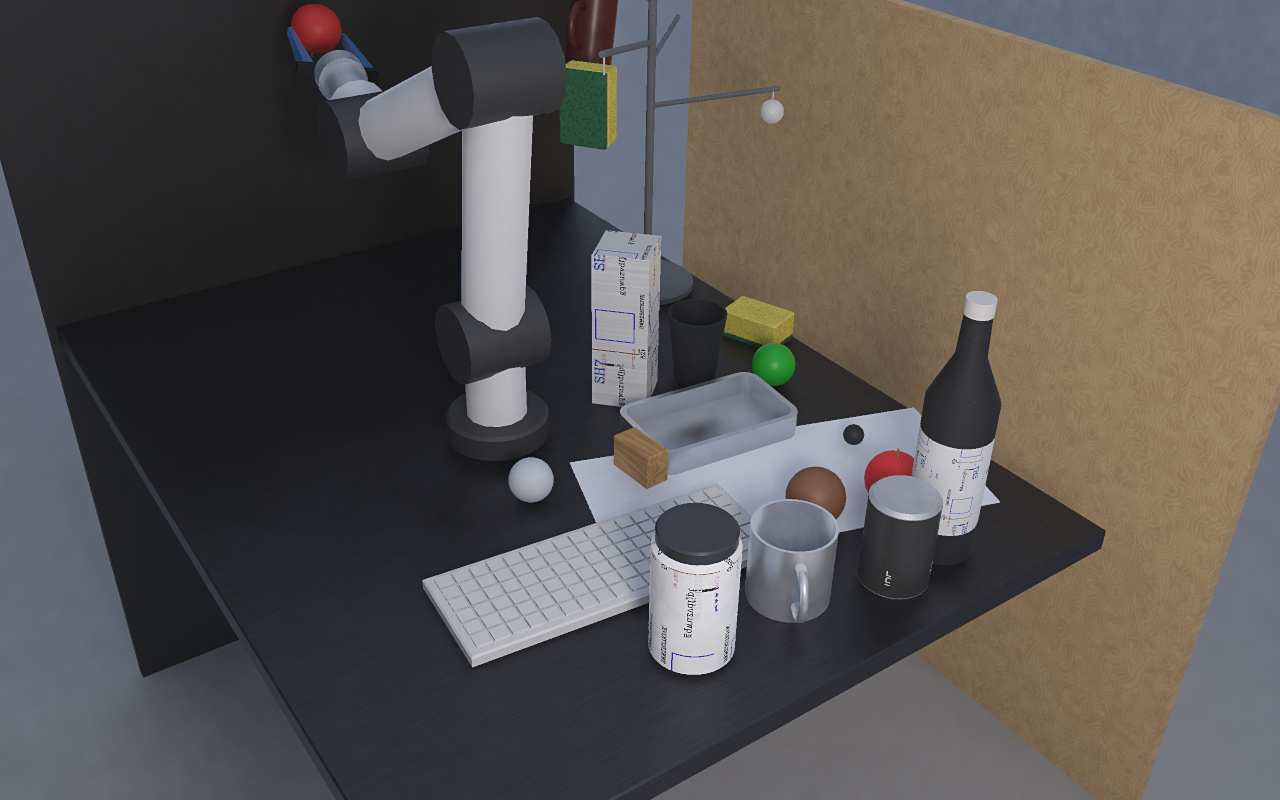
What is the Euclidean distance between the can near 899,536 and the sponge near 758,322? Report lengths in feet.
1.8
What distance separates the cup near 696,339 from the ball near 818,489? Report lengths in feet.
1.1
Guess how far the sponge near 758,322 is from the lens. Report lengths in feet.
5.5
